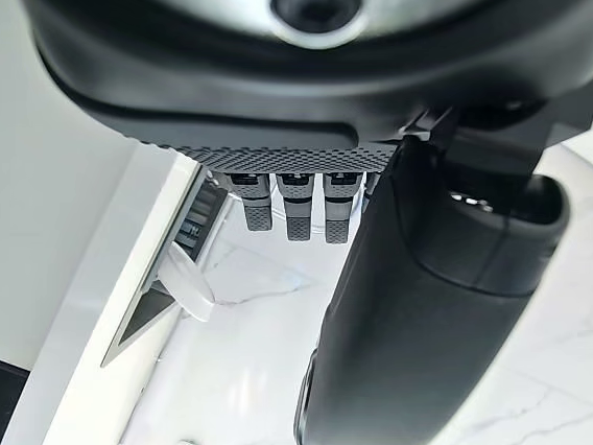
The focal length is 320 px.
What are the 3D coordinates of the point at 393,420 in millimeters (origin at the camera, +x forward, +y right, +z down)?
(75, 24, 48)

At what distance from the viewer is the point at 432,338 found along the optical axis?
0.06 m

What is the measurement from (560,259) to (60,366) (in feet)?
3.52

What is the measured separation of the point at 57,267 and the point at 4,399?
0.16 m

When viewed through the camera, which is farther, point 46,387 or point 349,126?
point 46,387

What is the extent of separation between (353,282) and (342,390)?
0.03 m

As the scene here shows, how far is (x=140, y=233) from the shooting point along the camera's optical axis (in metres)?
0.35

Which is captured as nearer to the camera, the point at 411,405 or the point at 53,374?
the point at 411,405

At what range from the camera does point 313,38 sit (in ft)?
0.17

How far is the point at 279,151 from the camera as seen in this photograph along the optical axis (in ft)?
0.27

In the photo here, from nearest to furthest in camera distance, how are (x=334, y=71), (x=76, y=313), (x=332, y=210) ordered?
(x=334, y=71), (x=332, y=210), (x=76, y=313)

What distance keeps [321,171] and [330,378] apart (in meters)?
0.06

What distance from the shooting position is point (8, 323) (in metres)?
0.38

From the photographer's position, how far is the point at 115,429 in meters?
0.70

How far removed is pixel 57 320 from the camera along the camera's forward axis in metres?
0.34

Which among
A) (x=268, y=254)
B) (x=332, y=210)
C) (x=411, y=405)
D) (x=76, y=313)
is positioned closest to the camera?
(x=411, y=405)

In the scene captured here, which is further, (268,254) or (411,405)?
(268,254)

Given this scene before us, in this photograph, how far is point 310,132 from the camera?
0.212 ft

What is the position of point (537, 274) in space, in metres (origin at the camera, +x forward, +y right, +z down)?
(0.053, 0.043, 0.009)

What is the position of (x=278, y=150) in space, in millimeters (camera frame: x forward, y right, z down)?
(80, -4, -18)

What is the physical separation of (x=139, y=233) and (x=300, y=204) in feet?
0.79

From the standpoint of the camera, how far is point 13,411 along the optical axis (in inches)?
14.90
